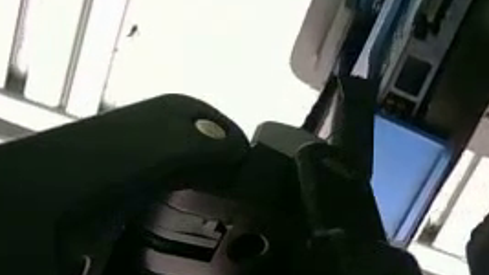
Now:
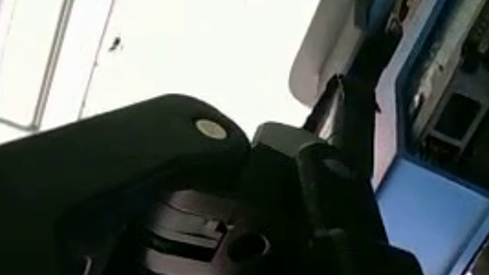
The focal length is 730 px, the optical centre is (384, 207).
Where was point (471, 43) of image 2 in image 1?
[421, 14]
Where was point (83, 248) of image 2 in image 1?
on the gripper
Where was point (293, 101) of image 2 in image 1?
[294, 79]
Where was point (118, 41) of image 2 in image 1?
[135, 28]
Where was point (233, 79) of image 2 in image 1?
[240, 61]
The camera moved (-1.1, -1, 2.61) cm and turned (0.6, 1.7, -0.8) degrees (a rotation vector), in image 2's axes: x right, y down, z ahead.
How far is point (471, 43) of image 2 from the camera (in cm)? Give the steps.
Match in image 1: (421, 14)
Lens distortion: small
With the camera's turn undone = (421, 14) rotated by (-0.6, -1.7, 0.8) degrees = (402, 23)
Parallax in x = 402 − 471 = -69 px
Pixels from centre = 402 − 384 = 18 px
Depth = (focal length × move right − pixels from centre × move ahead) / parallax = (730 × (-1.1) − 18 × 2.61) / (-69) = (-803 − 46.98) / (-69) = -849.98 / (-69) = 12.3 cm
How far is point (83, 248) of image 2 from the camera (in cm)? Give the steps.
Match in image 1: it moves with the camera, so can't triangulate
Estimated depth ≈ 8.3 cm
